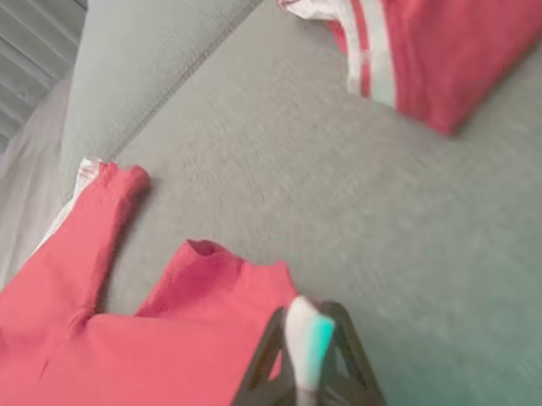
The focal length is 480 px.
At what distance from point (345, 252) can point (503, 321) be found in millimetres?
62

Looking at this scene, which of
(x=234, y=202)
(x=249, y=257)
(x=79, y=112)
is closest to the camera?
(x=249, y=257)

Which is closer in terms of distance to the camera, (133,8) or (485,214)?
(485,214)

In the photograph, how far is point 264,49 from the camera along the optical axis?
317 mm

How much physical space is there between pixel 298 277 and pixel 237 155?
0.100m

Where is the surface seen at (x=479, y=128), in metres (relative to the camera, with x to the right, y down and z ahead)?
(0.072, -0.025, 0.165)

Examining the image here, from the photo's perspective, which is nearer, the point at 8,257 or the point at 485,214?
the point at 485,214

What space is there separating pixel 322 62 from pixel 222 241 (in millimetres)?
108

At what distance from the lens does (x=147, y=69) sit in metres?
0.618

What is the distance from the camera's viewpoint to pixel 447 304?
0.450 feet

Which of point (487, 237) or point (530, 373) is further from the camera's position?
point (487, 237)

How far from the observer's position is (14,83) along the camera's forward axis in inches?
141.27

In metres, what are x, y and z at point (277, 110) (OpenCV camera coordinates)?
(0.004, -0.047, 0.259)

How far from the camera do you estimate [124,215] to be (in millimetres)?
299

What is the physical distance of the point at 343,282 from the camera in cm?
16.5

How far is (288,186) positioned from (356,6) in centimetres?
7.4

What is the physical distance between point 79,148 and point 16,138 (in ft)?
10.846

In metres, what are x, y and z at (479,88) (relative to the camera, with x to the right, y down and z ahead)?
(0.071, -0.039, 0.166)

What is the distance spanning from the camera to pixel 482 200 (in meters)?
0.149

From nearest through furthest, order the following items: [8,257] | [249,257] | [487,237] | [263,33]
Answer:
[487,237] < [249,257] < [263,33] < [8,257]

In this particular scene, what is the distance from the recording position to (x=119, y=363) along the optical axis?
197mm

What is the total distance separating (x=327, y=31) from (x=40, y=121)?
3361 millimetres

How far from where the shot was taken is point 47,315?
274 mm
